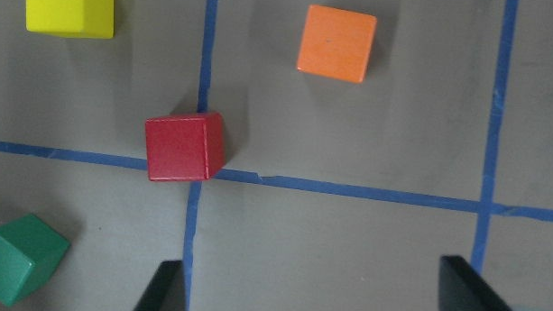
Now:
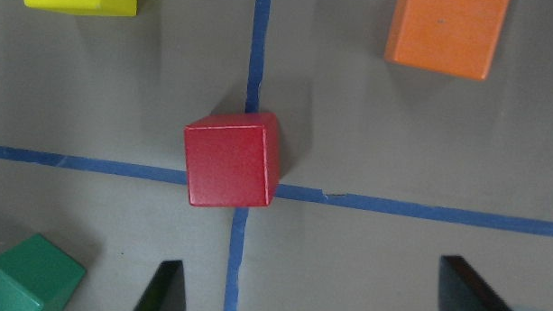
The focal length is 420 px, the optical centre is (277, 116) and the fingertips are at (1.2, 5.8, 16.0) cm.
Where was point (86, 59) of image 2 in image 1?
[73, 71]
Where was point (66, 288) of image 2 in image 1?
[53, 255]
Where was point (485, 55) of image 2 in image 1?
[360, 65]
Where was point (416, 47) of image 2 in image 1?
[311, 59]
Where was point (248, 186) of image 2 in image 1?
[193, 164]
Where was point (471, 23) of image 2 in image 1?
[349, 42]
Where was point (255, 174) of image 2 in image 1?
[198, 155]
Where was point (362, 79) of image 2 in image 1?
[285, 86]
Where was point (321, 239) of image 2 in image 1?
[258, 213]
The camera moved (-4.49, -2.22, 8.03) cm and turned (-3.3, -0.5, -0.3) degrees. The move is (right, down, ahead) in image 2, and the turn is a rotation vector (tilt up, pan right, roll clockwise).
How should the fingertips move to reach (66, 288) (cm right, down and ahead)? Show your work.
In image 1: (53, 255)
Lens distortion: small
Corrected for the turn = (53, 255) rotated by (3.3, 0.5, 0.3) degrees = (61, 227)
Disparity in y = 227 - 288 = -61 px
Pixels from centre = 227 - 116 = 111 px
Depth = (focal length × move down - pixels from centre × move ahead) / disparity = (420 × (-2.22) - 111 × 8.03) / (-61) = (-932.4 - 891.33) / (-61) = -1823.73 / (-61) = 29.9 cm
Right of the camera ≈ -15.2 cm
Down from the camera ≈ 12.3 cm
From the fingertips = (right, down, depth) - fingertips = (-15.2, 12.3, 29.9) - (1.2, 5.8, 16.0) = (-16.4, 6.5, 13.9) cm
Would closing now pinch that exact spot? no
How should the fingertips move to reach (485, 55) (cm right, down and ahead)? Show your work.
In image 1: (360, 65)
Lens distortion: small
Corrected for the turn = (360, 65) rotated by (3.3, 0.5, 0.3) degrees = (365, 41)
Disparity in x = 365 - 485 = -120 px
Pixels from centre = 365 - 277 = 88 px
Depth = (focal length × move right - pixels from centre × move ahead) / disparity = (420 × (-4.49) - 88 × 8.03) / (-120) = (-1885.8 - 706.64) / (-120) = -2592.44 / (-120) = 21.6 cm
Right of the camera = (x - centre x) × depth / focal length = (485 - 277) × 21.6 / 420 = 10.7 cm
Down from the camera = (y - centre y) × depth / focal length = (55 - 116) × 21.6 / 420 = -3.1 cm
From the fingertips = (right, down, depth) - fingertips = (10.7, -3.1, 21.6) - (1.2, 5.8, 16.0) = (9.5, -8.9, 5.6) cm
Would closing now pinch that exact spot? no
